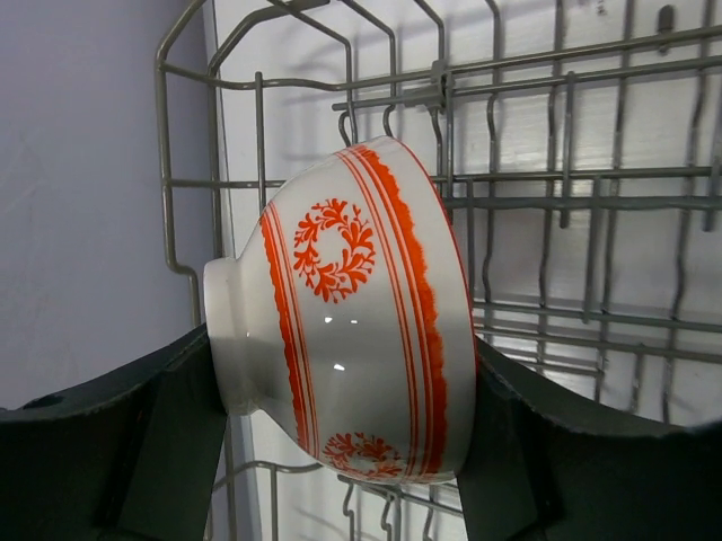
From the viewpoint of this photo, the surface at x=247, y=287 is 111 millimetres away.
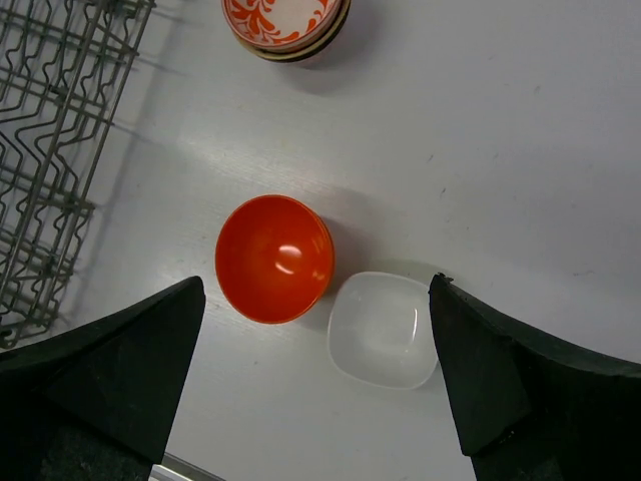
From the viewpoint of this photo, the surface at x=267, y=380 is 423 millimetres away.
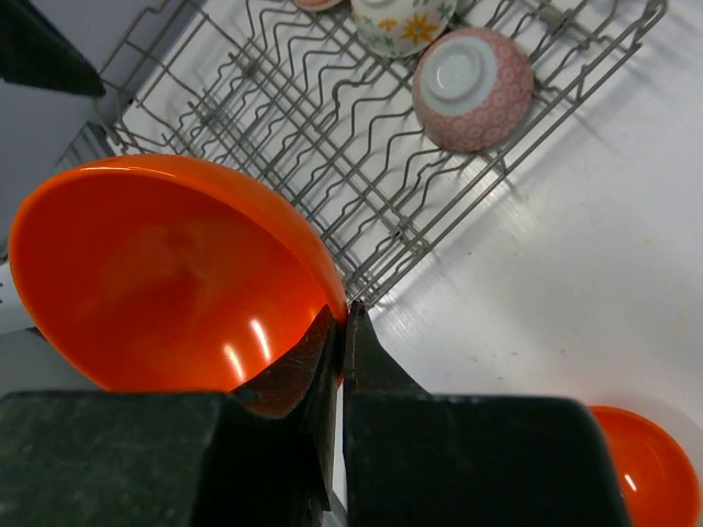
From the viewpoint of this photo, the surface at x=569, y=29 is 400 millimetres away.
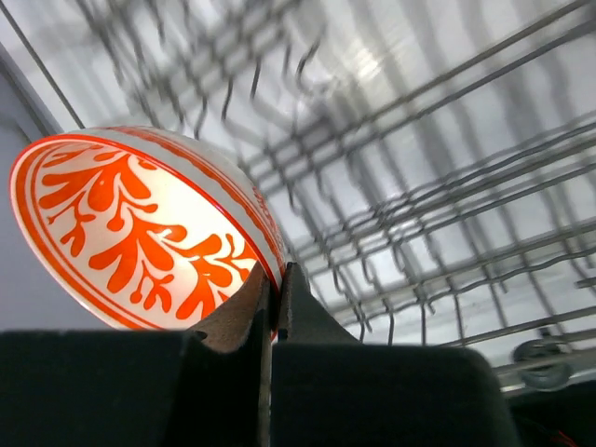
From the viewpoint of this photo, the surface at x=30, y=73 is 362 millimetres away.
